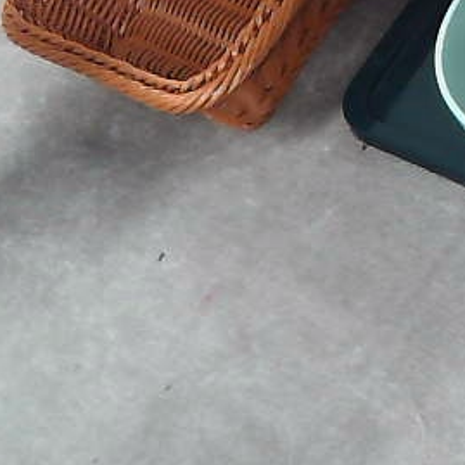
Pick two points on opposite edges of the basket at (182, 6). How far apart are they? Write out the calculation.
True size ≈ 18.4 cm
Edge pixels: (4, 28), (329, 28)
Apparent size = 329 - 4 = 325 px
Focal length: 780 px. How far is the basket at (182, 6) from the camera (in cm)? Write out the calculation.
Distance from the camera = focal length * true size / apparent size = 780 * 18.4 / 325 = 44.2 cm
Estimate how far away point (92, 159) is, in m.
0.464
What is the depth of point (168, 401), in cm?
37.6
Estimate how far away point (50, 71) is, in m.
0.512
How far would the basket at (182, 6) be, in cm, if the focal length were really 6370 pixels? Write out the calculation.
Distance from the camera = focal length * true size / apparent size = 6370 * 18.4 / 325 = 360.6 cm
